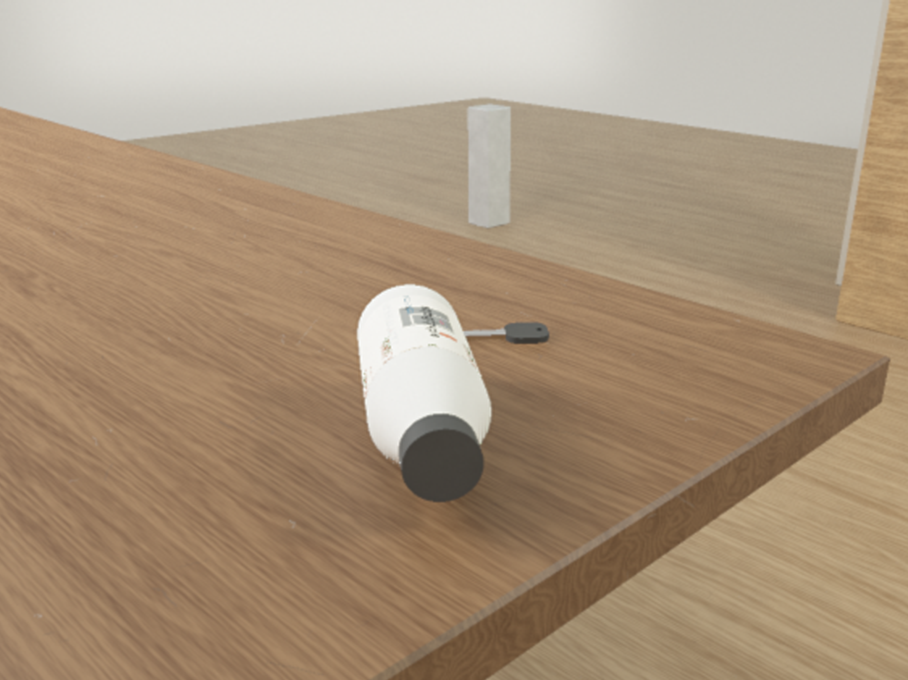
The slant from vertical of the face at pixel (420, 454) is 0 degrees.
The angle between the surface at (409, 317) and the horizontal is 7 degrees.
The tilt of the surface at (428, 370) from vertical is 66 degrees.
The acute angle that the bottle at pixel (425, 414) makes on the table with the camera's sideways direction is 82 degrees.
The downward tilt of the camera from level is 22 degrees.
